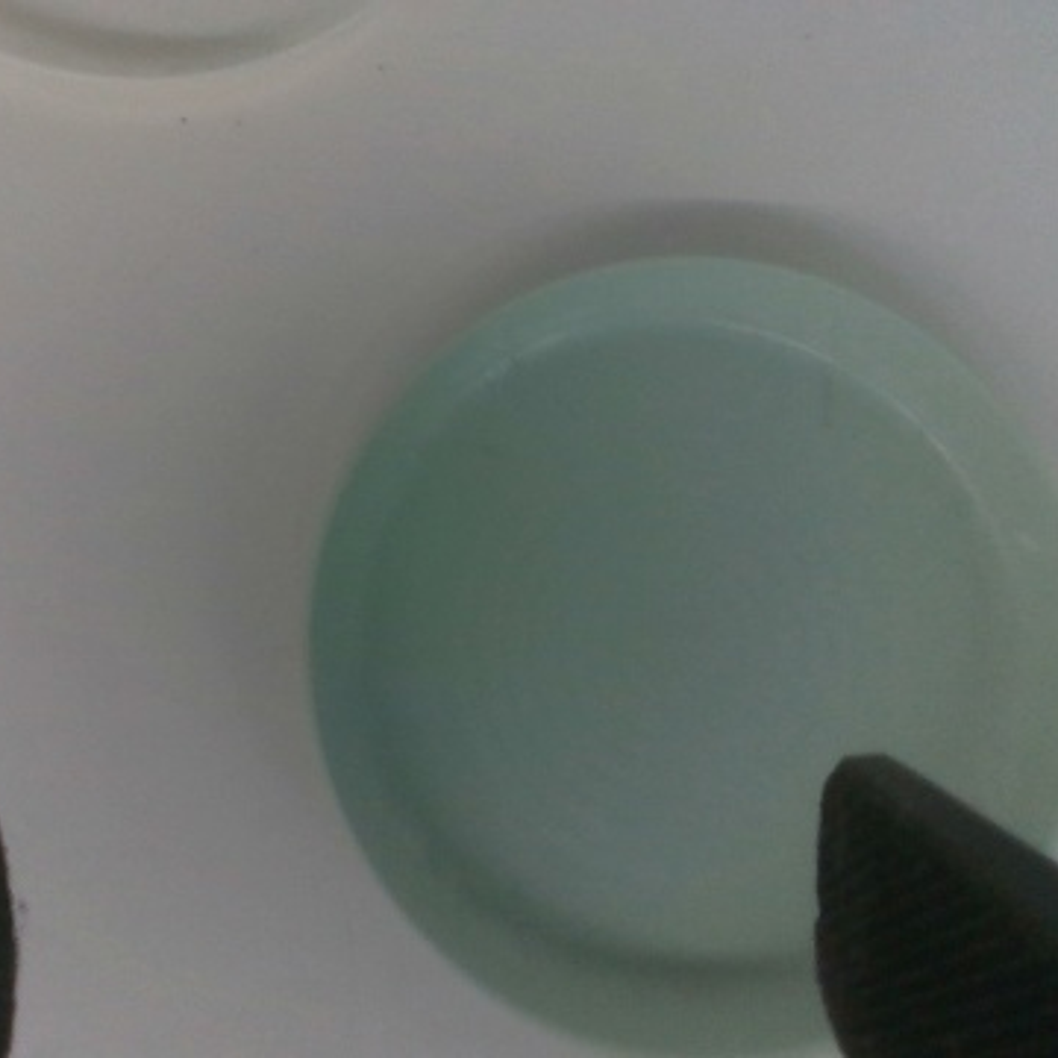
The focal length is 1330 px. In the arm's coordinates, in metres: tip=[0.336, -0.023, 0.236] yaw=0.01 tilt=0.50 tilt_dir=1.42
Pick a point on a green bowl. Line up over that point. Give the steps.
Green bowl: at (412, 800)
Spot straight below the gripper: (333, 772)
Gap right in the image ≈ 0.019 m
Gap up in the image ≈ -0.007 m
Image right, in the arm's axes = (cos(yaw), sin(yaw)) = (cos(0.01), sin(0.01)) = (1.000, 0.010)
Image up, in the arm's axes = (-sin(yaw), cos(yaw)) = (-0.010, 1.000)
Move = gap right × image right + gap up × image up = 0.019 × (1.000, 0.010) + (-0.007) × (-0.010, 1.000) = (0.019, -0.007) m
Goal = tip + move = (0.336, -0.023) + (0.019, -0.007) = (0.355, -0.030) m
Distance to move = √(0.019² + (-0.007)²) = 0.02025 m
Lined up already (within 0.02 m)? 0.02025 ≥ 0.02, so no
